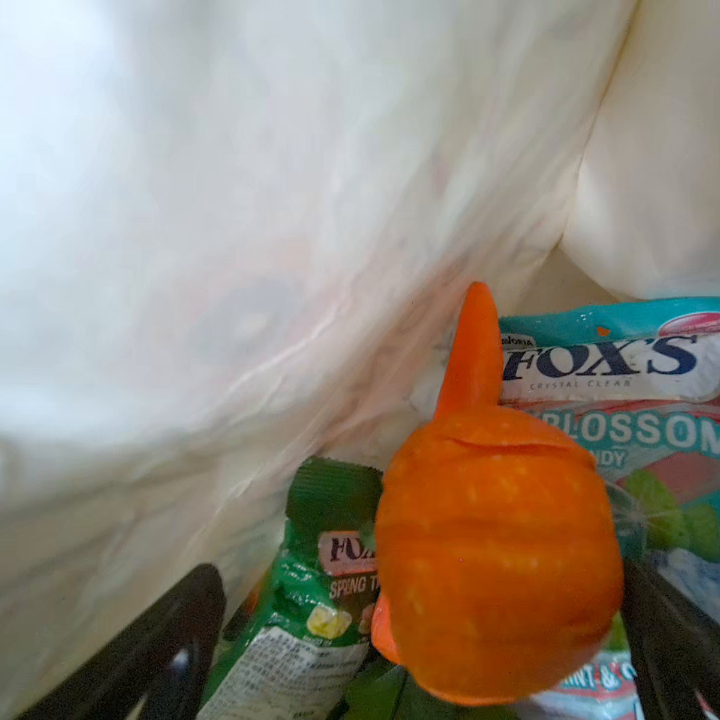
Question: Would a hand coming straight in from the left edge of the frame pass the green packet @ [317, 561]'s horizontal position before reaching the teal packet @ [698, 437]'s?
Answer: yes

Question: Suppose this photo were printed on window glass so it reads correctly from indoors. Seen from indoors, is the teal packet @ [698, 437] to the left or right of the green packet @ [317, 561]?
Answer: right

